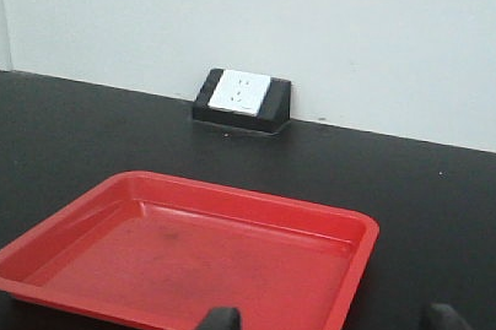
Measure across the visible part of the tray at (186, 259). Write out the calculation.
Physical size ≈ 33.3 cm
Edge pixels: (32, 228), (352, 294)
Apparent size = sqrt((352 - 32)^2 + (294 - 228)^2) = 327 px
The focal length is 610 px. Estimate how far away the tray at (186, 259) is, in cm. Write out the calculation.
Depth = focal length * physical size / apparent size = 610 * 33.3 / 327 = 62.1 cm
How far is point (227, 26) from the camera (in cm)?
104.3
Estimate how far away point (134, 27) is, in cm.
108.9
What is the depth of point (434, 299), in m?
0.623
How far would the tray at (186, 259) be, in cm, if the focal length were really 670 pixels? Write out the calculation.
Depth = focal length * physical size / apparent size = 670 * 33.3 / 327 = 68.2 cm
